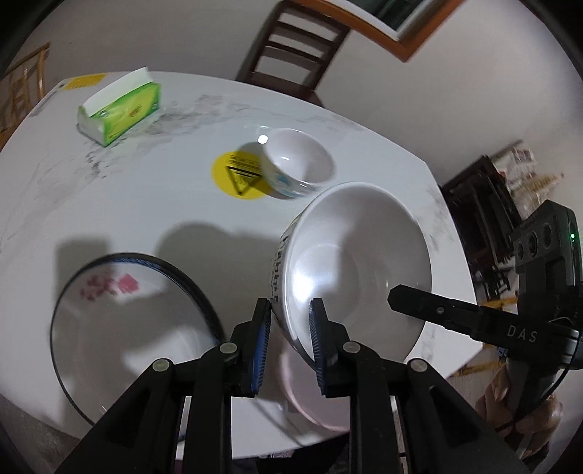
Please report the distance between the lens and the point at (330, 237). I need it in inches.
Roughly 6.4 in

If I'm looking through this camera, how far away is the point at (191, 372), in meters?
Roughly 0.068 m

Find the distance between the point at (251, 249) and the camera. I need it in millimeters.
Roughly 284 mm

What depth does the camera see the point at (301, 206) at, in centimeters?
Roughly 34.9 cm

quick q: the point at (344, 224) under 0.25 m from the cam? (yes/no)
Yes

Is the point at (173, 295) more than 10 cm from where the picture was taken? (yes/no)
Yes

